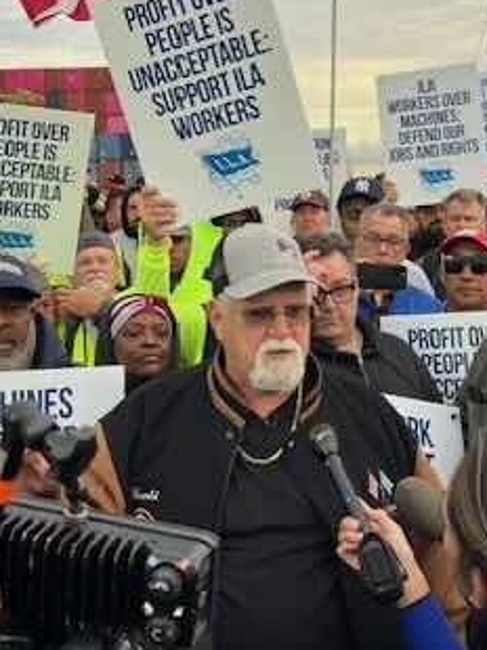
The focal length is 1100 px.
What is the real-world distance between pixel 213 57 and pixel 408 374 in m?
1.70

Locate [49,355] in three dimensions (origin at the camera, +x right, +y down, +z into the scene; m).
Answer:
(-0.76, 0.11, 4.32)

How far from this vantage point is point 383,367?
4.46m

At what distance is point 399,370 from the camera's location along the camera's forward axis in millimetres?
4503

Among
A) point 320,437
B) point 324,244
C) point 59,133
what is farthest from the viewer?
point 59,133

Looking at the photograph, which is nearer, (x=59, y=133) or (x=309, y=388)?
(x=309, y=388)

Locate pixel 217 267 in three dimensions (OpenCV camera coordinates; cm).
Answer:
(-14, -30, 573)

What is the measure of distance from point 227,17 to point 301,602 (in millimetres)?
2983

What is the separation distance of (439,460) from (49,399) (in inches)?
55.9

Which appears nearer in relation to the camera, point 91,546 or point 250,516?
point 91,546

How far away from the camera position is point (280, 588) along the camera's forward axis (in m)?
2.86

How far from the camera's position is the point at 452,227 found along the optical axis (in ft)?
24.1

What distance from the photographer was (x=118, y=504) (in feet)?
9.79

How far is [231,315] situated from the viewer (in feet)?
10.4

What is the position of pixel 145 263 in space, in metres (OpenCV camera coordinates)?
(-0.47, -0.30, 5.32)

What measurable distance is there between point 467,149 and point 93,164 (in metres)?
19.5

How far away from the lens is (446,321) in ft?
16.4

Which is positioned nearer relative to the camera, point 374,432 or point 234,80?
point 374,432

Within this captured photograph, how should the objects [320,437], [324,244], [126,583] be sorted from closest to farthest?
[126,583] → [320,437] → [324,244]

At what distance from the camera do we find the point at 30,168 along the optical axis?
232 inches

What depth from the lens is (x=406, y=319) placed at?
16.7 ft

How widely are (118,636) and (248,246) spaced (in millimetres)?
1689

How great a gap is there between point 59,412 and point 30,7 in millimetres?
3487
